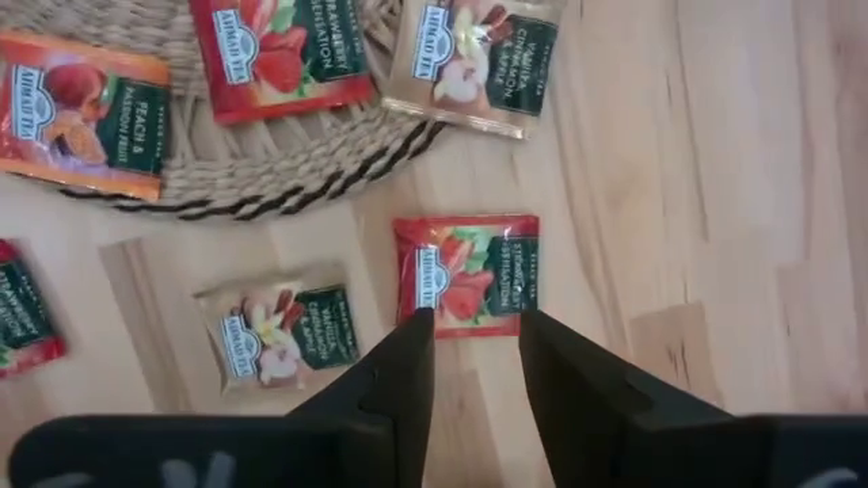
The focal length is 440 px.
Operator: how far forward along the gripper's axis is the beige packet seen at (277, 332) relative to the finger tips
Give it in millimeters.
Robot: 96 millimeters.
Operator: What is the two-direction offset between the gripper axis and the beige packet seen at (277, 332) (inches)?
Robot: Left by 3.5 inches, down by 2.5 inches.
